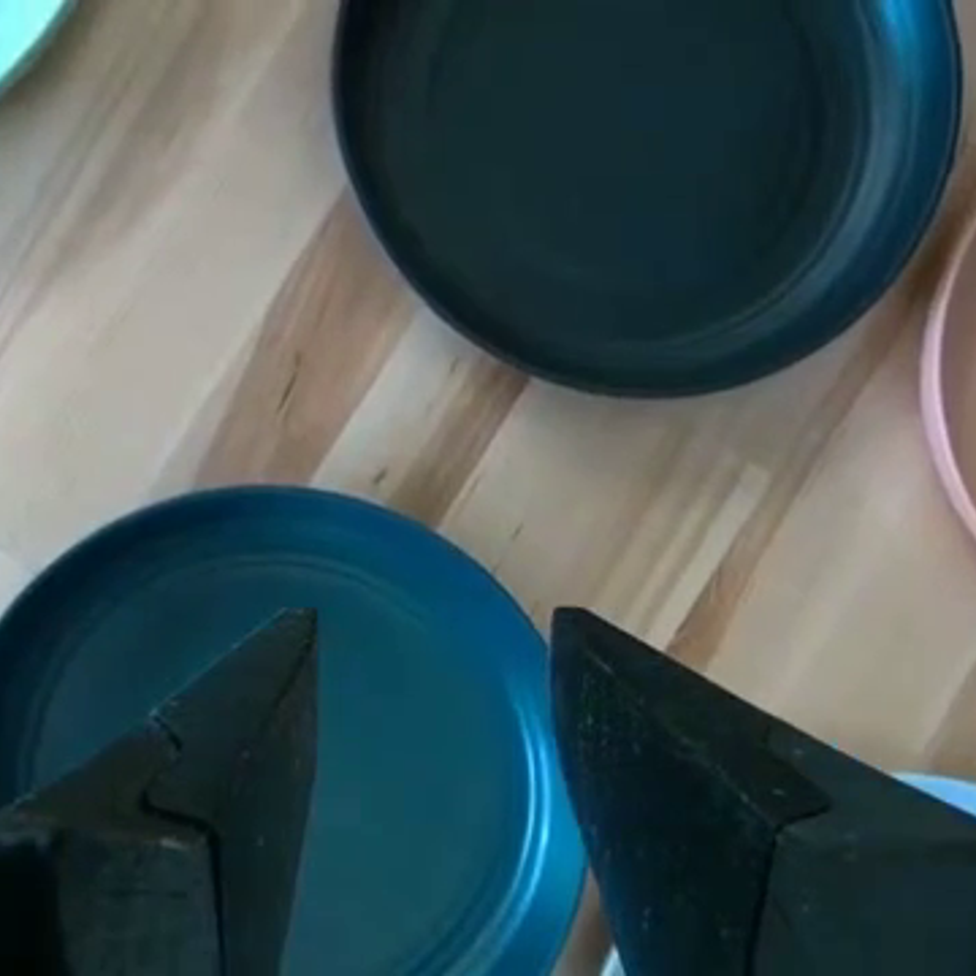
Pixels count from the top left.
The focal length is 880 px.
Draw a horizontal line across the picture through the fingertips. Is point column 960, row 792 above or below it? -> Below.
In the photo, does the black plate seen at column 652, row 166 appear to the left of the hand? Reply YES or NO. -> NO
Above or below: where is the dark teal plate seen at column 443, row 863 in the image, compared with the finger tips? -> Below.
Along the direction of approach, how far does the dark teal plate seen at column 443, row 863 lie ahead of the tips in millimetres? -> 131 millimetres.
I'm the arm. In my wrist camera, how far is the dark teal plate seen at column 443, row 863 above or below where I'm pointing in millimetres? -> 155 millimetres down.
